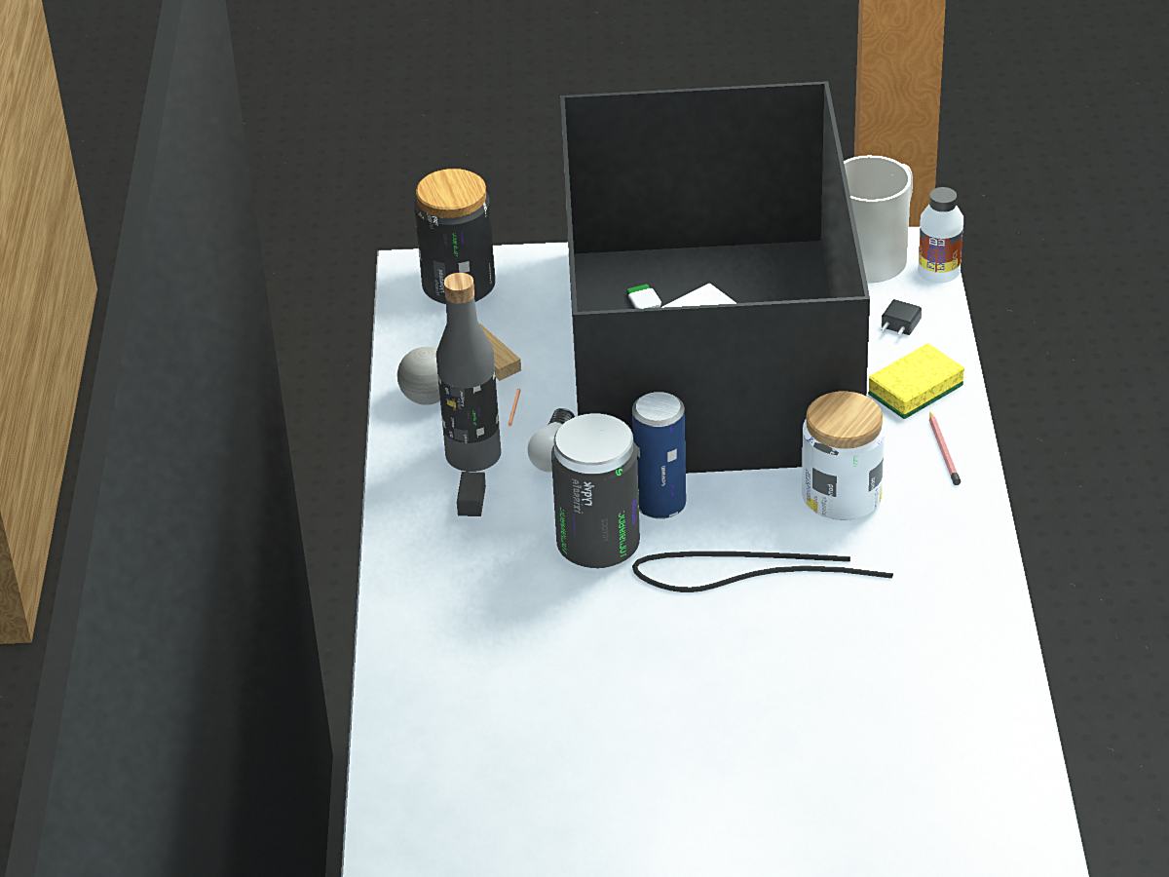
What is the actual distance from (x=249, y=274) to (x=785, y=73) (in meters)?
2.143

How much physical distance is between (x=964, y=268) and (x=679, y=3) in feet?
3.225

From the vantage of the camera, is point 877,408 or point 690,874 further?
point 877,408

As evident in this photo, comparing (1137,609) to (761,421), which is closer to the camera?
(761,421)

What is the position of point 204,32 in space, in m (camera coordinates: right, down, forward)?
(-0.393, -0.420, 2.824)

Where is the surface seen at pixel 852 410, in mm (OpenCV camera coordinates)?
(274, -28, 2784)

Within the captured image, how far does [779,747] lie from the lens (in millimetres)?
2587

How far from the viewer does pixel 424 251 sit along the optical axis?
10.142 feet

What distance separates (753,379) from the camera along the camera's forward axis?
281.2cm

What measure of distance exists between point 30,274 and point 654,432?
1621 millimetres

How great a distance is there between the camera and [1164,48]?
507.3 centimetres

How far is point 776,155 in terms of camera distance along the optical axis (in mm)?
3111

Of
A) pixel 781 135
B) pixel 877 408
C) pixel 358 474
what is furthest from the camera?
pixel 358 474

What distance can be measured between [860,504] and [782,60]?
7.904ft

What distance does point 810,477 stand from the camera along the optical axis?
280.5 cm

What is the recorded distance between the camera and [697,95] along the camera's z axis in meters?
3.055

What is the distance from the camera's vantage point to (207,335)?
108.51 inches
